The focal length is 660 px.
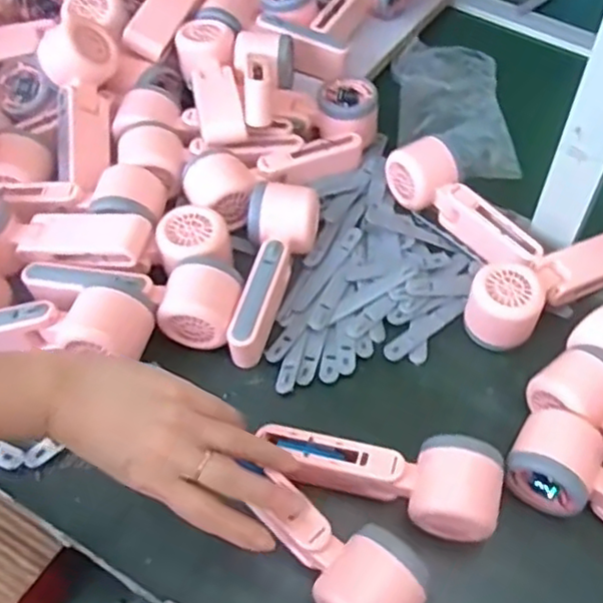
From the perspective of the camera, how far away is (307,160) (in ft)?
1.995

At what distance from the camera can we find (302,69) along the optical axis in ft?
2.330

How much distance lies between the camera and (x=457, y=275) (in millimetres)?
567

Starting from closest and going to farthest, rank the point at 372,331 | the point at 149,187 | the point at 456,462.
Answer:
the point at 456,462 → the point at 372,331 → the point at 149,187

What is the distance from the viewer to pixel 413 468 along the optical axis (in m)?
0.434

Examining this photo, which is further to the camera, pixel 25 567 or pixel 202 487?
pixel 25 567

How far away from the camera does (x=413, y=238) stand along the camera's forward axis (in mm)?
584

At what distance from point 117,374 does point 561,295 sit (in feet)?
1.133

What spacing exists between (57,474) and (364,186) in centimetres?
35.7

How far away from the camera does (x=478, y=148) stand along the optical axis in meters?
0.660

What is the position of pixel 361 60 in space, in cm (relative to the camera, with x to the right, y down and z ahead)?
(7.5, -27.8, 76.8)

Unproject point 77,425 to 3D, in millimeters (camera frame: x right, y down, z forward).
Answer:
(-124, 71, 387)

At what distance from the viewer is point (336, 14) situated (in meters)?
0.714

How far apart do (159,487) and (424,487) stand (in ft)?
0.554

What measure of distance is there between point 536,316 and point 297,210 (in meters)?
0.216

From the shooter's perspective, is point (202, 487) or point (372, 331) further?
point (372, 331)

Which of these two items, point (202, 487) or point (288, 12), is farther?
point (288, 12)

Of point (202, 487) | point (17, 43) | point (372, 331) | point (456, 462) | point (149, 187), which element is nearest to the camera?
point (202, 487)

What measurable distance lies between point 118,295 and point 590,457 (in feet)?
1.155

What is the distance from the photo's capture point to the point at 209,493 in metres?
0.390

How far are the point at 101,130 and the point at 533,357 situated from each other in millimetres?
438

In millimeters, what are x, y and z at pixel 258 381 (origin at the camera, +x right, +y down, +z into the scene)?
(-29, 63, 520)

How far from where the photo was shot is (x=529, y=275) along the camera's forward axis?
0.513m
